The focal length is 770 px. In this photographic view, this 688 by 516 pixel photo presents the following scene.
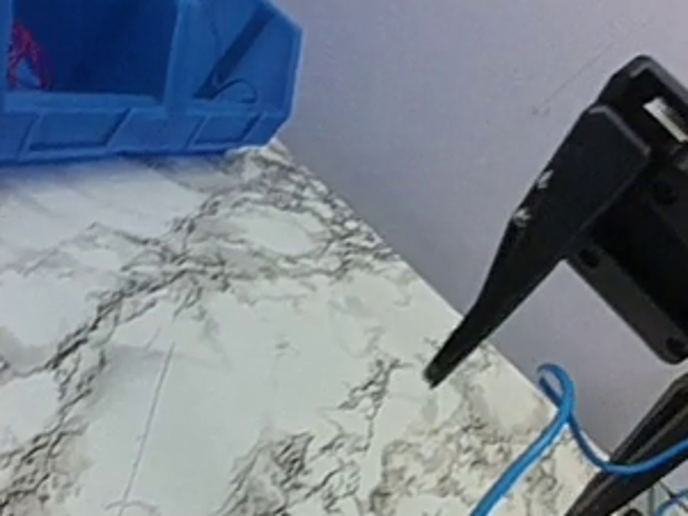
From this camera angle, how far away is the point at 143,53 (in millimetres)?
450

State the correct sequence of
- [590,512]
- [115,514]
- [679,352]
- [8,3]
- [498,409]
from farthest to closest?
[498,409] > [8,3] > [115,514] > [679,352] > [590,512]

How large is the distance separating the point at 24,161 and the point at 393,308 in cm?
30.3

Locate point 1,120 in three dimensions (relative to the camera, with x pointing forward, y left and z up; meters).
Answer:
(0.339, 0.163, 0.064)

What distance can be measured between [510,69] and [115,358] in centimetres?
47.0

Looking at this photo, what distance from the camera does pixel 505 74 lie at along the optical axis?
0.679 metres

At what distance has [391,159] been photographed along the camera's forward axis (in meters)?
0.732

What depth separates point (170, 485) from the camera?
0.312 metres

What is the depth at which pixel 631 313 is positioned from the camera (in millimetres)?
228

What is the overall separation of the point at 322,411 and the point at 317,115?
0.396 m

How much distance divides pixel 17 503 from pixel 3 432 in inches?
1.25

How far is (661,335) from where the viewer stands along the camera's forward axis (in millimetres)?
223

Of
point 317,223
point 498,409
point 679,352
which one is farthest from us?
point 317,223

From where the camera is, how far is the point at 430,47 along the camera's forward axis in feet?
2.299

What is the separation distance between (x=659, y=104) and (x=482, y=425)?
1.243ft

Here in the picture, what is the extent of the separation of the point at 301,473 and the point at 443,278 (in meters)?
0.386

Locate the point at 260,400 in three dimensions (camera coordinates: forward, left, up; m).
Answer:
(0.399, 0.044, -0.074)

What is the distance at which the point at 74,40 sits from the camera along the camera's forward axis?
469 mm

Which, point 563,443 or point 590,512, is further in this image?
point 563,443

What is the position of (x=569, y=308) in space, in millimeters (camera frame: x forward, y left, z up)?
(689, -207, -47)

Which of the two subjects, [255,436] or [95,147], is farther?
[95,147]

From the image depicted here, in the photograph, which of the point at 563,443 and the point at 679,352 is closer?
the point at 679,352

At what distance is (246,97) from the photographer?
596 millimetres
